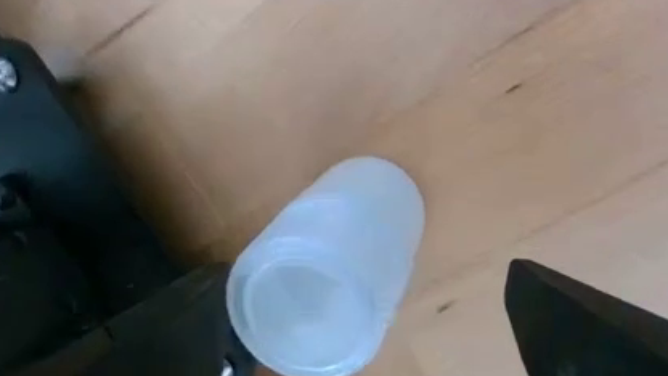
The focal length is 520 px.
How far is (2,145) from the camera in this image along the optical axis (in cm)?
15.4

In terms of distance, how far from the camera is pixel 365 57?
14.1cm

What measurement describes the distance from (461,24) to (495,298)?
0.249 ft

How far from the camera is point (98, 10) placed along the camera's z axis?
16.1cm

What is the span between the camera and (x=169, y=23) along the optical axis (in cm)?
15.5

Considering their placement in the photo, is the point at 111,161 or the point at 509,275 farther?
the point at 111,161

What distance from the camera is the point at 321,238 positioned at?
0.303ft

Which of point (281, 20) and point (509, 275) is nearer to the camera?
point (509, 275)

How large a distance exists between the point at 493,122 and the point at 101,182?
112mm

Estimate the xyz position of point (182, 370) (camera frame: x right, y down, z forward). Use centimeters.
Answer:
(-2.4, 2.8, 8.0)

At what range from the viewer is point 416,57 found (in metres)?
0.14

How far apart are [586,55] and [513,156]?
29mm

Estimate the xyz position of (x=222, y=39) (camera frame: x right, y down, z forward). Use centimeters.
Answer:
(-3.3, -4.3, 15.1)

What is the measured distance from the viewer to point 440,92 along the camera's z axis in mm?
137

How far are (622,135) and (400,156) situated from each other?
5.5cm

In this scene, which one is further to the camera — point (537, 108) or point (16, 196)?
point (16, 196)

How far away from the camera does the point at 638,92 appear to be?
0.12 meters
